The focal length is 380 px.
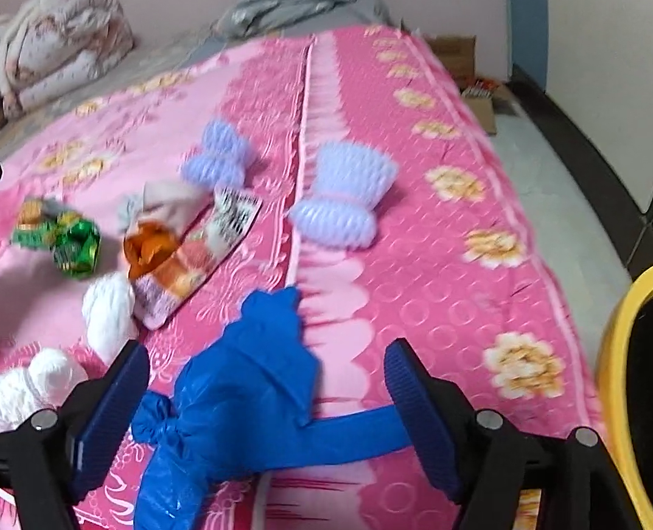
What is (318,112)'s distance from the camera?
16.11 inches

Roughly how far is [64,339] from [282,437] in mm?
191

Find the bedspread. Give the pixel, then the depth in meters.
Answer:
(419, 276), 0.232 meters

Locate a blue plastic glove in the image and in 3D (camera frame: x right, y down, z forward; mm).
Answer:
(230, 416), at (-40, 68, 152)

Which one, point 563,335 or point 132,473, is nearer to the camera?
point 132,473

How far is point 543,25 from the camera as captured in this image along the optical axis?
3.340 ft

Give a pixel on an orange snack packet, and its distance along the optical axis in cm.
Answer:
[170,264], 23.4 cm

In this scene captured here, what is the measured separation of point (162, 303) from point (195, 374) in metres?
0.081

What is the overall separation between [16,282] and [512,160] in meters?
1.456

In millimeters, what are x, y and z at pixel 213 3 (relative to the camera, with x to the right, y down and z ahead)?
(-473, -1193, 1340)

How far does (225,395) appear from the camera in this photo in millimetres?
157

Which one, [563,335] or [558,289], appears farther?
[558,289]

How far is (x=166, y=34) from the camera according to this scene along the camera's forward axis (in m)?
1.448

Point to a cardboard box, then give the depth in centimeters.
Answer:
(468, 75), 129.0 centimeters

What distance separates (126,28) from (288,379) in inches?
75.52

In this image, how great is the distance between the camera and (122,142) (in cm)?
47.1

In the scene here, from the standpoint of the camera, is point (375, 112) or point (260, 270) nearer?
point (260, 270)

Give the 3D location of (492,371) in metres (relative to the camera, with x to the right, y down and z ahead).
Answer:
(0.092, 0.058, 0.185)

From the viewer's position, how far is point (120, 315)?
198mm

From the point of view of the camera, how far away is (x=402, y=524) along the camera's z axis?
0.131 m

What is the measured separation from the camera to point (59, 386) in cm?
16.0
